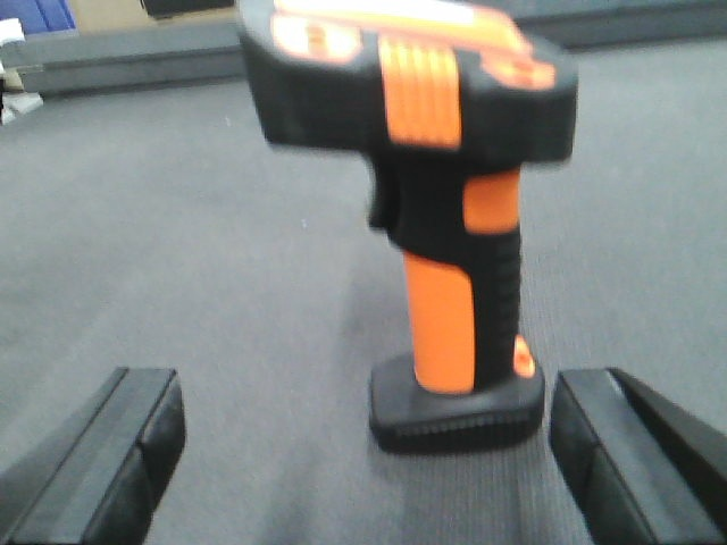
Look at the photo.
Prompt: Find the distance between the scanner gun near (437,217) and the camera.
[A] 40.9 cm
[B] 81.5 cm
[C] 20.5 cm
[D] 162.5 cm
Response: C

Prompt: Find the distance between the spot at (432,525) and the camera.
[A] 10.2 cm
[B] 22.1 cm
Response: B

Prompt: Find the distance between the spot at (449,380) and the camera.
[A] 50.5 cm
[B] 24.5 cm
Response: B

Prompt: Find the distance between the spot at (469,316) and the camera.
[A] 22.6 cm
[B] 12.7 cm
Response: A

Prompt: Find the distance between the spot at (248,137) and the camera.
[A] 60.7 cm
[B] 41.6 cm
Response: A

